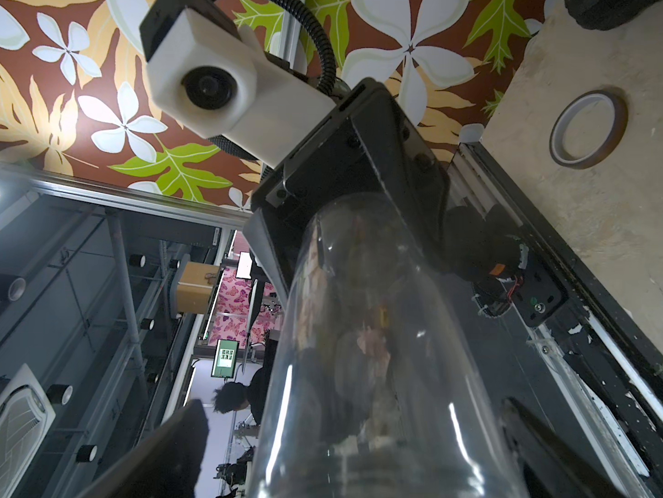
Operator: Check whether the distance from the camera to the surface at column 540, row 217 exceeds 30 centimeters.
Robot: yes
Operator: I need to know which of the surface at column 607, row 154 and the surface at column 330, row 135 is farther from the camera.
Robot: the surface at column 607, row 154
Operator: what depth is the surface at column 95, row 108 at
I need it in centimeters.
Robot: ~59.1 centimeters
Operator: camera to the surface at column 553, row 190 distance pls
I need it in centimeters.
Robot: ~42.4 centimeters
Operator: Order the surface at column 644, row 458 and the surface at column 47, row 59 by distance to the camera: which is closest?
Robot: the surface at column 644, row 458
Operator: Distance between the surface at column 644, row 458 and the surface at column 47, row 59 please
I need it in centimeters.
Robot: ~95.5 centimeters
